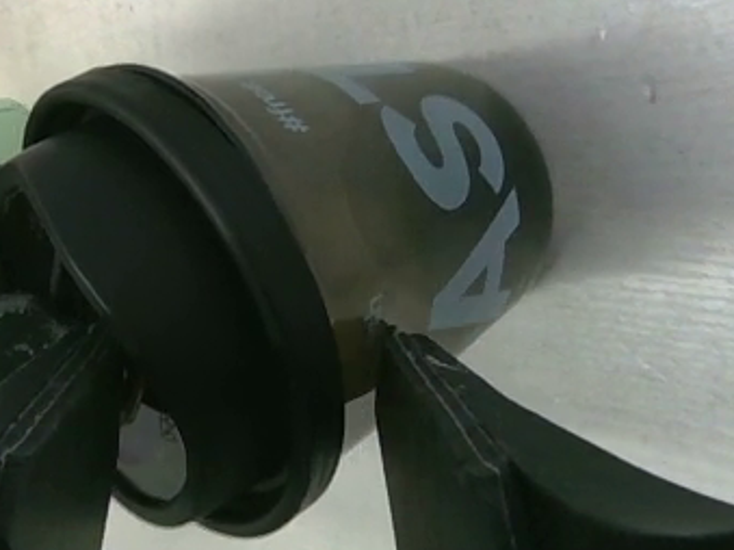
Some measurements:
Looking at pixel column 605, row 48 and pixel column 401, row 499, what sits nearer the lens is pixel column 401, row 499.
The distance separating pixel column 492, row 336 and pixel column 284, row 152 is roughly 111 mm.
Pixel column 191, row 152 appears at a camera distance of 123 mm.
